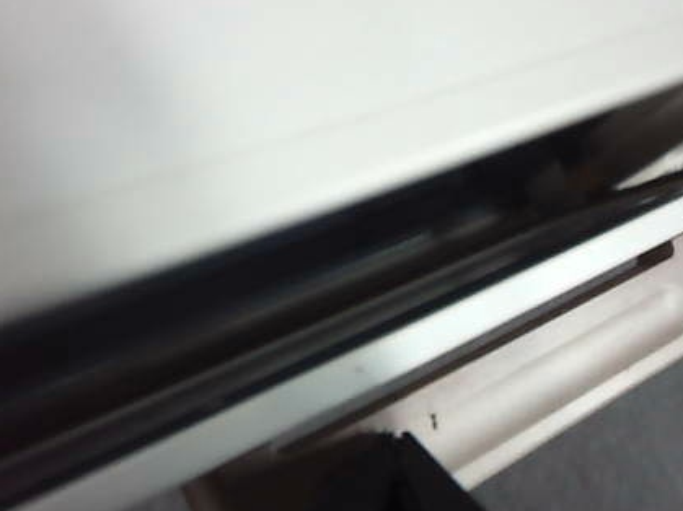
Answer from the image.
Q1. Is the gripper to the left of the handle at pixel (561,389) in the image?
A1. Yes.

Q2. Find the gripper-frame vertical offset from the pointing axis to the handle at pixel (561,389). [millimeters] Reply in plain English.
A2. Offset is 3 millimetres up.

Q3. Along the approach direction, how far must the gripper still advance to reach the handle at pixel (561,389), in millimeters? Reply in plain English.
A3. The handle at pixel (561,389): 30 millimetres.

